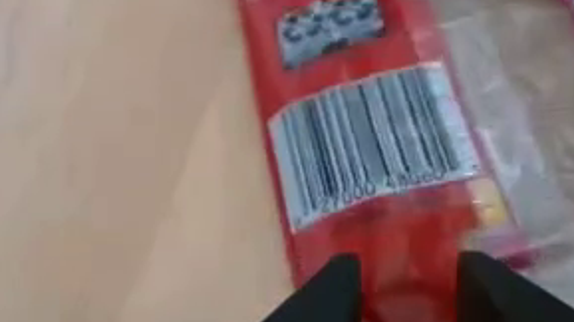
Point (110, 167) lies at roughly 14.7 centimetres from the camera.
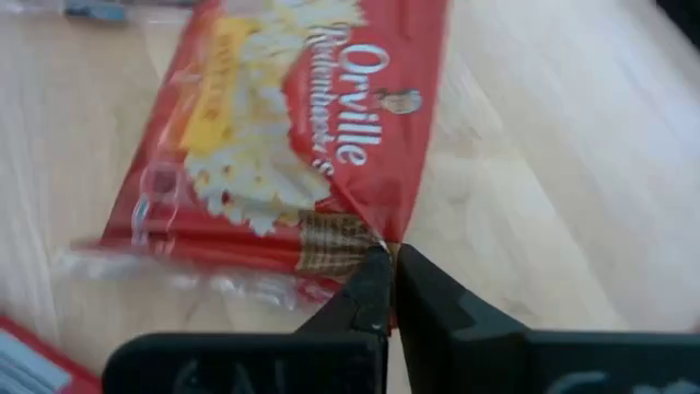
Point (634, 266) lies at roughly 15.5 centimetres from the camera.
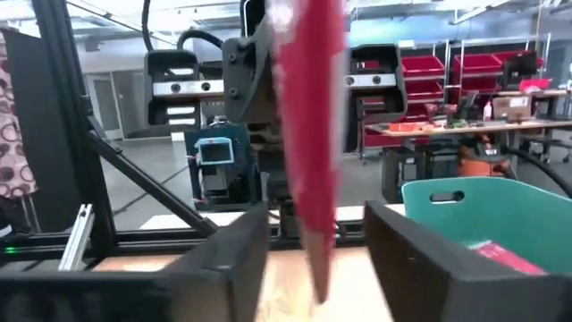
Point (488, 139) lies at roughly 272.8 centimetres from the camera.
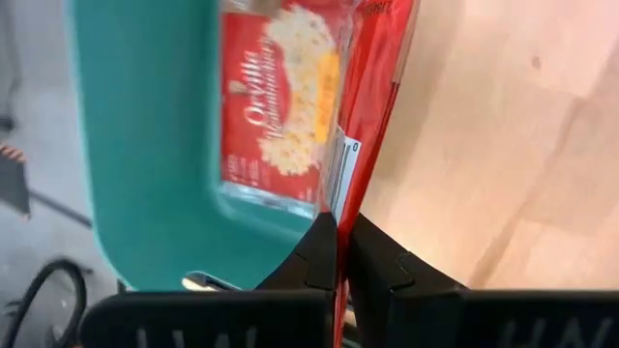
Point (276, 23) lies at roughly 24.8 centimetres from the camera.
